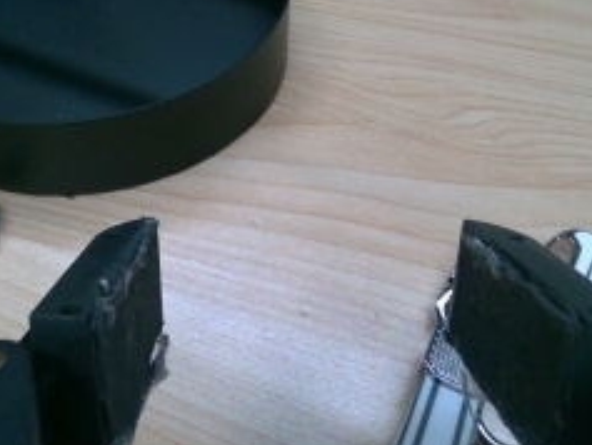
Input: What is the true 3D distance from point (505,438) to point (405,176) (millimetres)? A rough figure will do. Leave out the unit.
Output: 87
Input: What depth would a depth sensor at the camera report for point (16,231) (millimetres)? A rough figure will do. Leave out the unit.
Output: 160
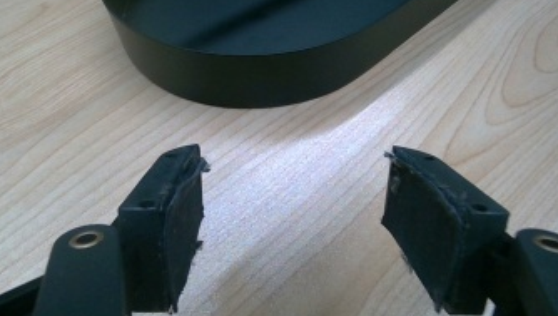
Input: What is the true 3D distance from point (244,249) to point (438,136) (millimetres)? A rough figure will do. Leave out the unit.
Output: 92
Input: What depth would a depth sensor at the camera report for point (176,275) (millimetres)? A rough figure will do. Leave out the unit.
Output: 80
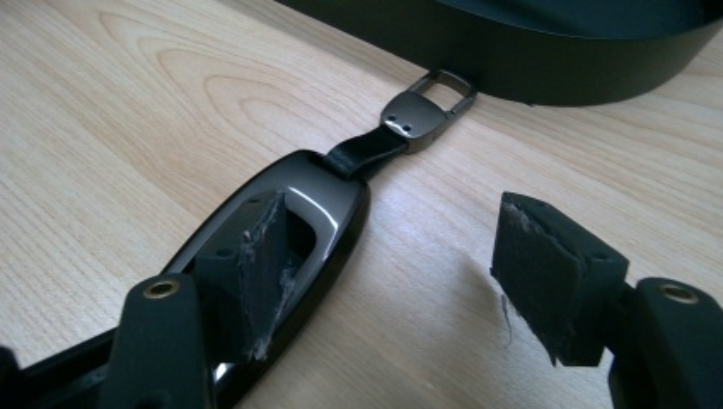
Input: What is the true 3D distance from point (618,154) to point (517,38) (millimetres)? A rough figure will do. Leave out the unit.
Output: 55
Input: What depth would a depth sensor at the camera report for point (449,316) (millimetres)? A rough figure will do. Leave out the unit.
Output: 105
